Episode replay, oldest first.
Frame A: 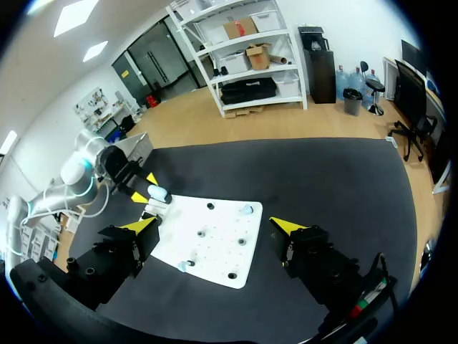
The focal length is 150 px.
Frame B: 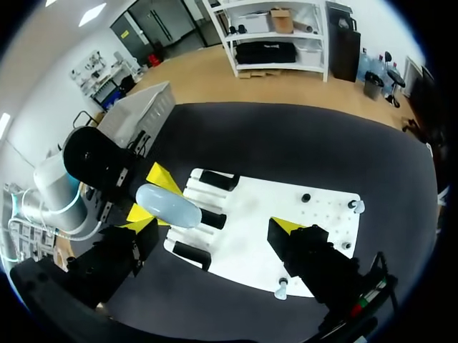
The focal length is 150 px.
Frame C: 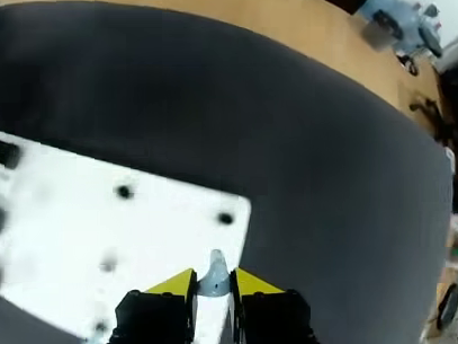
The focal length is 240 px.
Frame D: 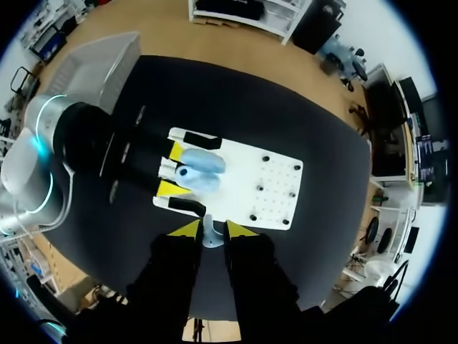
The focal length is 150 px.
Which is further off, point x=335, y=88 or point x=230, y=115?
point x=335, y=88
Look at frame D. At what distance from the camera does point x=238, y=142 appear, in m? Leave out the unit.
0.30
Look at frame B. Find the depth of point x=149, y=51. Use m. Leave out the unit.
3.00
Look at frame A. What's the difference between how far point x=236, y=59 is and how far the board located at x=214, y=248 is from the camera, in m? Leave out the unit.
1.12
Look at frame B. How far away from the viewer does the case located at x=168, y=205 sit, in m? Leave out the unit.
0.11
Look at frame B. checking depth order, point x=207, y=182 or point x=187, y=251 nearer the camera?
point x=187, y=251
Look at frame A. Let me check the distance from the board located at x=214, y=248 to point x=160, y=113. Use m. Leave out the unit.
3.85
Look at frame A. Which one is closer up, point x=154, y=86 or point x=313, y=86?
point x=313, y=86
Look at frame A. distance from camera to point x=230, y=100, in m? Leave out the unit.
1.88
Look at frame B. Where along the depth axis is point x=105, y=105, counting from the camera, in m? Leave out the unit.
2.57
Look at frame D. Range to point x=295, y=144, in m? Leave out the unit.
0.32
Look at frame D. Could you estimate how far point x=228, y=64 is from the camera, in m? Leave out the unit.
1.12
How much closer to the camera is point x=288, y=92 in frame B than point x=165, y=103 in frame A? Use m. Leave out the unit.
2.68
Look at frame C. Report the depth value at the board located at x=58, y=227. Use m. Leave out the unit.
0.16
